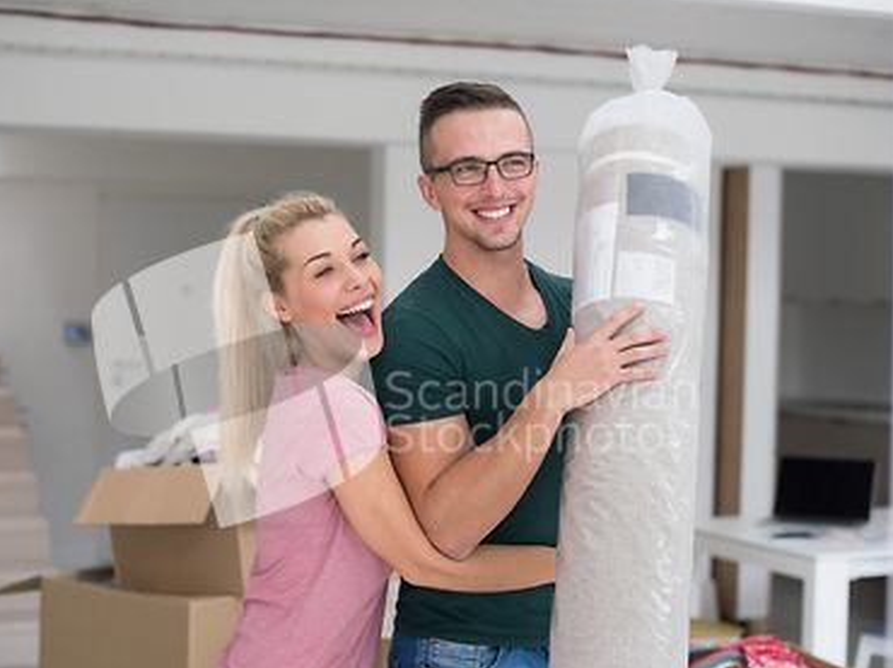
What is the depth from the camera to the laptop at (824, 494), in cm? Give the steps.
Edge pixels: (776, 489), (873, 489)
Physical size parallel to the image plane ≈ 34.0 cm
Size in the image = 873 - 776 = 97 px
Focal length ≈ 1110 px
Distance from the camera = focal length * physical size / size in the image = 1110 * 34.0 / 97 = 389.1 cm
